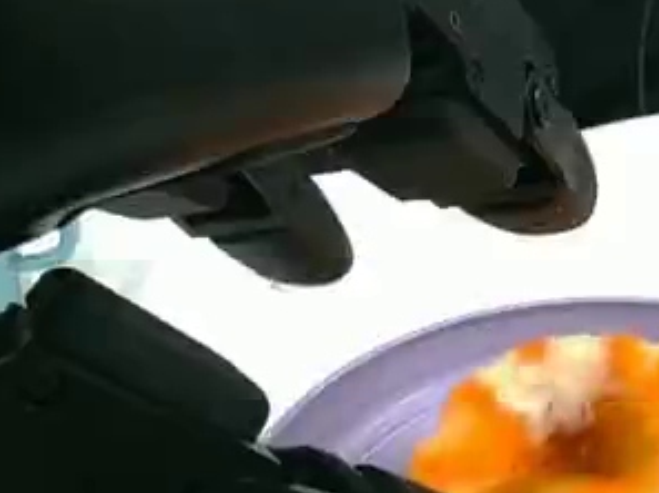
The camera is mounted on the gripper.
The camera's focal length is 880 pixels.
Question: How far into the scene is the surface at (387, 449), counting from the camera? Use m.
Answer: ~0.238 metres

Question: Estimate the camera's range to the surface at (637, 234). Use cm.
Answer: ~36.1 centimetres

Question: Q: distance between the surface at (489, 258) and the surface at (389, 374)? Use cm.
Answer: ~12.3 centimetres

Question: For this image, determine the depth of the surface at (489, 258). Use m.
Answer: ~0.356 metres

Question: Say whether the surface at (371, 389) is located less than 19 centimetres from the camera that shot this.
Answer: no

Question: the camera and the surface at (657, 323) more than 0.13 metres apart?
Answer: yes

